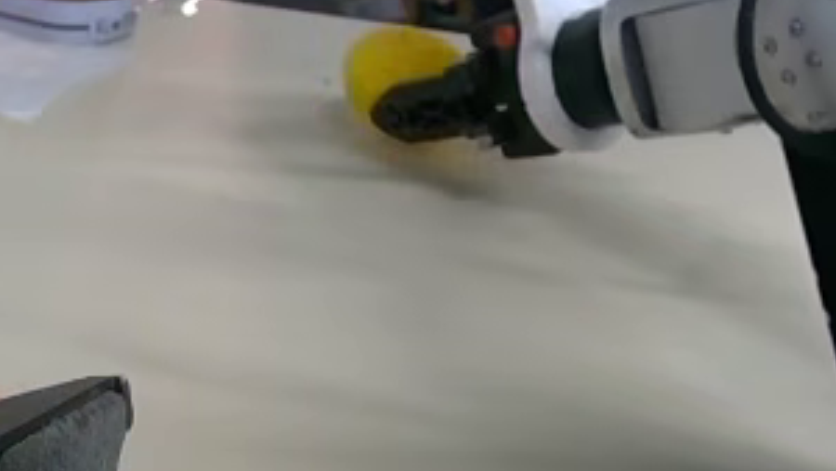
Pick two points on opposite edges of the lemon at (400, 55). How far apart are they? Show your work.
True size ≈ 5.1 cm
Edge pixels: (345, 94), (432, 34)
Size in the image = √((432 − 345)² + (94 − 34)²) = 106 px
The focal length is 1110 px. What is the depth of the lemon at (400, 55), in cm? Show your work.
Depth = focal length × true size ÷ size in the image = 1110 × 5.1 ÷ 106 = 53.4 cm
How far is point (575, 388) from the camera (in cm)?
37.6
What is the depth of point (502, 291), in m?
0.428
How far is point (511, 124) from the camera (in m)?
0.472
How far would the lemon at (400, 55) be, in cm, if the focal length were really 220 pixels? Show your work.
Depth = focal length × true size ÷ size in the image = 220 × 5.1 ÷ 106 = 10.6 cm
